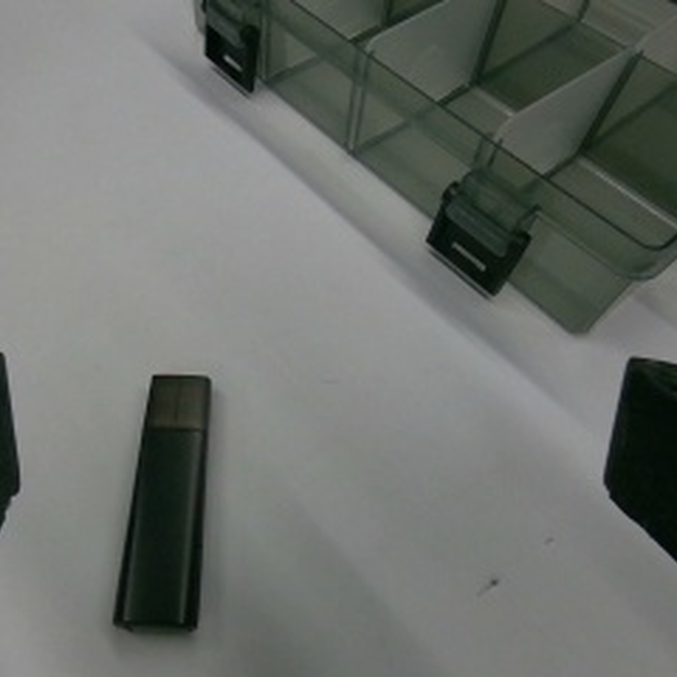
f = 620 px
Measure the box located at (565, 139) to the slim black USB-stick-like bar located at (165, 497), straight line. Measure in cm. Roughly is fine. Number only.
16
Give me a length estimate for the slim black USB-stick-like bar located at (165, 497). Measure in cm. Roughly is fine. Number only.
6
